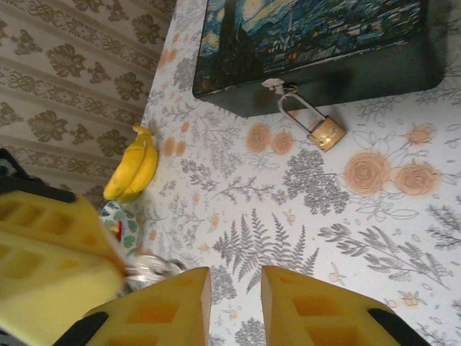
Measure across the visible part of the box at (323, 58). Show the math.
Physical span ~ 24.9 cm
Edges: (198, 58), (444, 58)
Apparent span = 444 - 198 = 246 px
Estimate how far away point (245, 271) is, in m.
0.345
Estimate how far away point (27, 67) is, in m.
0.541
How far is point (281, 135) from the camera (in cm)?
34.4
